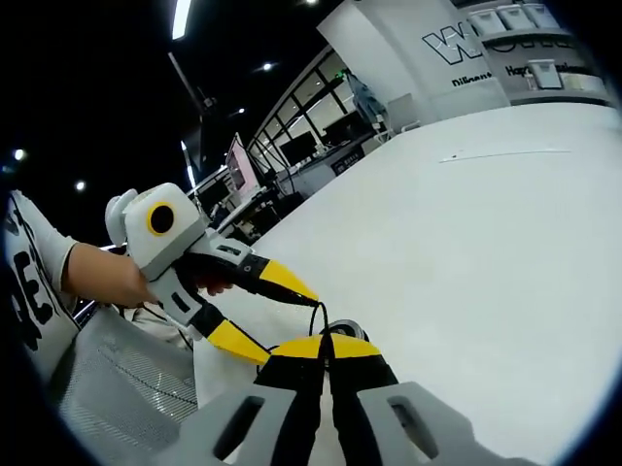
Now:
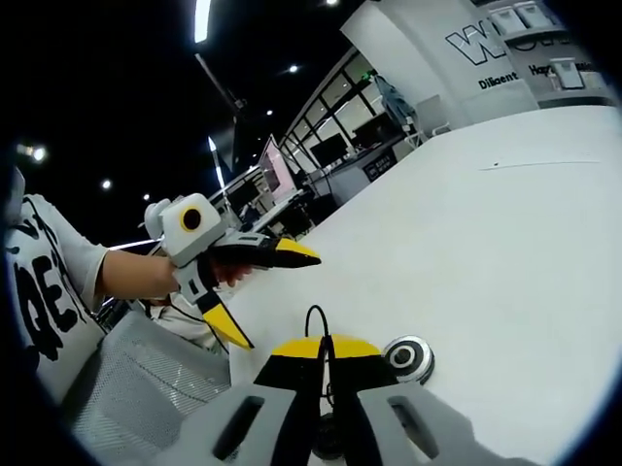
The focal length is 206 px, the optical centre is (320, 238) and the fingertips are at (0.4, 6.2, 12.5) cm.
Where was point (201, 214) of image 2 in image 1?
[174, 211]
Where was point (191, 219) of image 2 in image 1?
[161, 221]
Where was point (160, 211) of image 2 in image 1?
[123, 207]
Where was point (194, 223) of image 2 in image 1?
[166, 225]
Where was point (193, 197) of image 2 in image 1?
[164, 189]
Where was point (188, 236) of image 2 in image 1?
[158, 241]
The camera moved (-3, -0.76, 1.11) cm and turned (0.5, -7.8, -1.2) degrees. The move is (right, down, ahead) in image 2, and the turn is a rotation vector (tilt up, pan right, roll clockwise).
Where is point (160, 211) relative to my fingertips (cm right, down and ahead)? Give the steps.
In image 1: (123, 207)
Lens distortion: too large to triangulate
Depth by eye ≈ 18.8 cm
Right of the camera ≈ -18.8 cm
Down from the camera ≈ -3.2 cm
Offset = (right, down, depth) − fingertips = (-18.8, -3.2, 18.8) − (0.4, 6.2, 12.5) = (-19.2, -9.4, 6.3) cm
Between the fingers? no
